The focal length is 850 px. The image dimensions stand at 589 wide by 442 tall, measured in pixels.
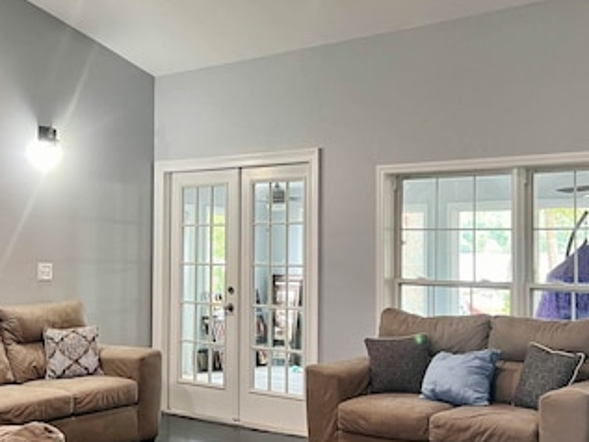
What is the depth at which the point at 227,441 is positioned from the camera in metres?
5.95

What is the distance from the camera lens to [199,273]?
6.89 meters

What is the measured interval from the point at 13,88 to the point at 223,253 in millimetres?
2025

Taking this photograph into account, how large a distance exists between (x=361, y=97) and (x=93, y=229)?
2340 millimetres

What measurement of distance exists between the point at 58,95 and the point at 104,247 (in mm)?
1247

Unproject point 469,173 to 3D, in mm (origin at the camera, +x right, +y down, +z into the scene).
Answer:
(1108, -300, 5535)

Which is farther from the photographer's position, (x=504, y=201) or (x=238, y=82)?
(x=238, y=82)

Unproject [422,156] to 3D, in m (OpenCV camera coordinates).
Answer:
(0.83, -0.42, 5.66)

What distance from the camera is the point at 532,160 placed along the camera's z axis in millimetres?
5218

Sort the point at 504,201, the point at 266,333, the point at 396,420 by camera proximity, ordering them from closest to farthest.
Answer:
the point at 396,420, the point at 504,201, the point at 266,333

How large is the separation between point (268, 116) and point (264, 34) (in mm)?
622

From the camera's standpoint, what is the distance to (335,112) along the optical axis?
608 centimetres

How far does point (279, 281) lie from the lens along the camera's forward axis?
21.0ft

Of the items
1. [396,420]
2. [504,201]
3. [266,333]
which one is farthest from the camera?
[266,333]

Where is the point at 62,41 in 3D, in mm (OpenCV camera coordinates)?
(-1789, -1380, 6468)

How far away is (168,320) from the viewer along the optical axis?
6994 millimetres

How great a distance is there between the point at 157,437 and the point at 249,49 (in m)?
2.93

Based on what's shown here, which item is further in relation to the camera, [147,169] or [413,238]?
[147,169]

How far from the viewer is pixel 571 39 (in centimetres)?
508

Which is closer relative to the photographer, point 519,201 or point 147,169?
point 519,201

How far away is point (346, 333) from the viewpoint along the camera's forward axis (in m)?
5.96

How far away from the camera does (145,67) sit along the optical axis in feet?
23.1

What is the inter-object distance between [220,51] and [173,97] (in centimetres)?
73
